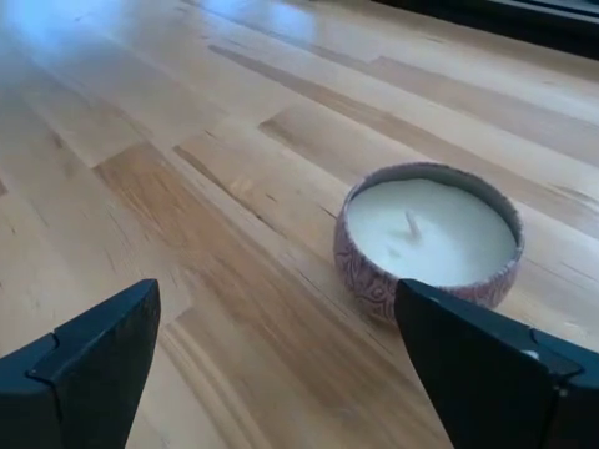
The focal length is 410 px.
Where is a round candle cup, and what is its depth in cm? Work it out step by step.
Position in the image: (429, 225)
Edges: (335, 252), (522, 224)
Apparent size = sqrt((522 - 335)**2 + (252 - 224)**2) = 189 px
Real size ~ 6.3 cm
Distance = focal length * real size / apparent size = 410 * 6.3 / 189 = 13.7 cm
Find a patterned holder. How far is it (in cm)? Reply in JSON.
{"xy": [371, 281], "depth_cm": 13.3}
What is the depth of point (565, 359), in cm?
6.3
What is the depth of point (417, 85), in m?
0.255
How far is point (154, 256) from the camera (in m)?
0.191
